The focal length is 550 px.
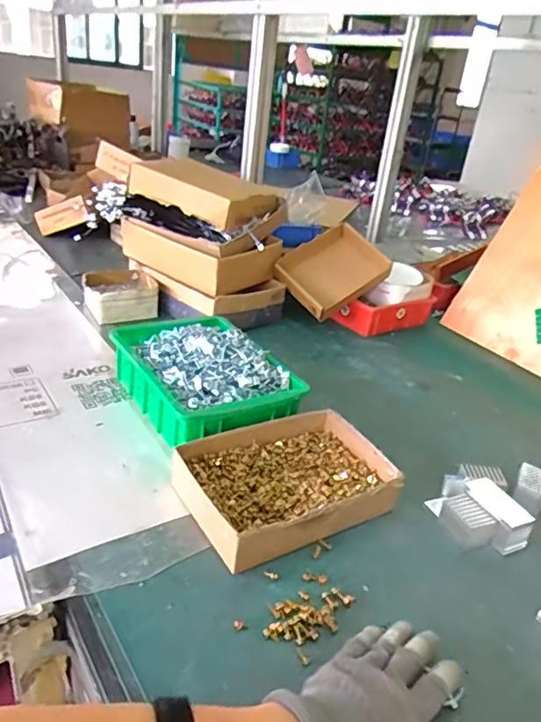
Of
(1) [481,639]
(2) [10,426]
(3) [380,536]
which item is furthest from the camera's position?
(2) [10,426]

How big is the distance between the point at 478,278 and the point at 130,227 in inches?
27.57

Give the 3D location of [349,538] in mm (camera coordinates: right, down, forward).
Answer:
(80, 181, 560)

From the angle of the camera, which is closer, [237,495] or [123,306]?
[237,495]

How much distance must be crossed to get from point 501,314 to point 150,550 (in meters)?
0.834

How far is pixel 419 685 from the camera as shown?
395 mm

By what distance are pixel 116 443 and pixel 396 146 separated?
4.225 feet

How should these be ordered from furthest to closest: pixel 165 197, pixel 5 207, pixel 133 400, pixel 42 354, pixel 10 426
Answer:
1. pixel 5 207
2. pixel 165 197
3. pixel 42 354
4. pixel 133 400
5. pixel 10 426

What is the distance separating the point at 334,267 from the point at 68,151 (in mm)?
1313

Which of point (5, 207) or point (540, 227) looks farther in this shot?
point (5, 207)

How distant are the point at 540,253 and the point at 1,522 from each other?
1.004 m

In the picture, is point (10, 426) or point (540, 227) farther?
point (540, 227)

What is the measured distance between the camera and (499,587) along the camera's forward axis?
1.734ft

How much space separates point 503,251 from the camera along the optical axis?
1.098 metres

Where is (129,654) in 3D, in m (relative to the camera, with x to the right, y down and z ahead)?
(-0.109, 0.228, 0.427)

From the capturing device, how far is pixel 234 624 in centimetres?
45.2

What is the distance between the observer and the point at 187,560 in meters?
0.508

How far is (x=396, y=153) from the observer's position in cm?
158.6

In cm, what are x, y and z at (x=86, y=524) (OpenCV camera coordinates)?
(-17.5, 15.6, 52.4)

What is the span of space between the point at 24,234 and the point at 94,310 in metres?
0.678

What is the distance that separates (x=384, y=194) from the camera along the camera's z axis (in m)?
1.624

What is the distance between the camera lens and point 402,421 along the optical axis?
2.532ft

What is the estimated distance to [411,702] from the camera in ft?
1.249
